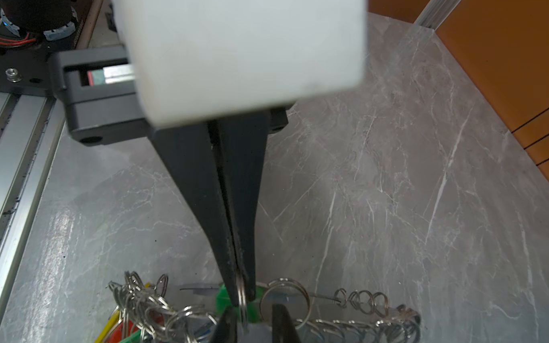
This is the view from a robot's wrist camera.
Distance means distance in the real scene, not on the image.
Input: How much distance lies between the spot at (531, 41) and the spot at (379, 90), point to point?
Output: I get 33.7cm.
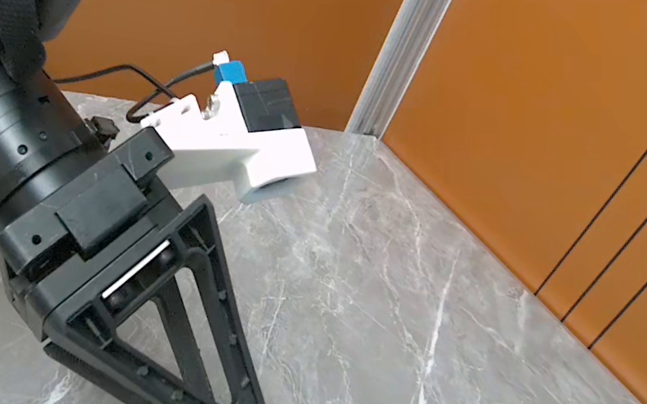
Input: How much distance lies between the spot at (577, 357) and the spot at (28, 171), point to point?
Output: I get 54.9cm.
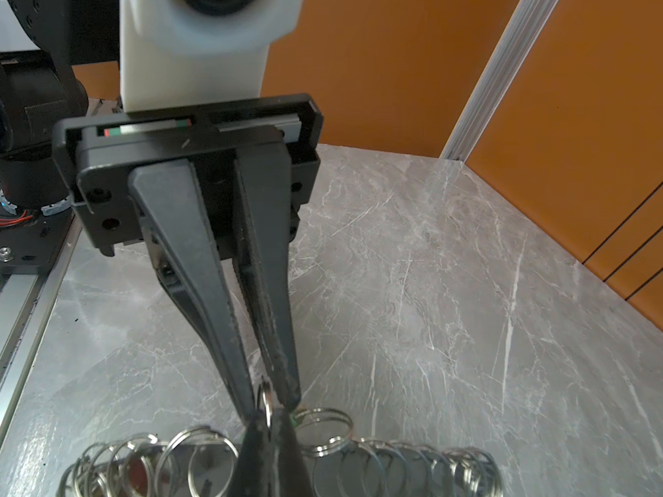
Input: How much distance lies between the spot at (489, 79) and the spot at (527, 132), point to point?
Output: I get 13.7cm.
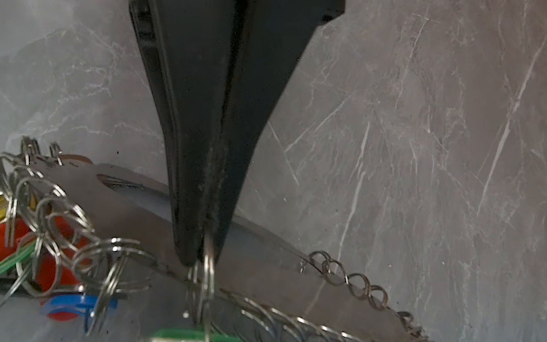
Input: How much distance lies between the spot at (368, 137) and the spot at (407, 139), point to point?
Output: I get 4.3cm.
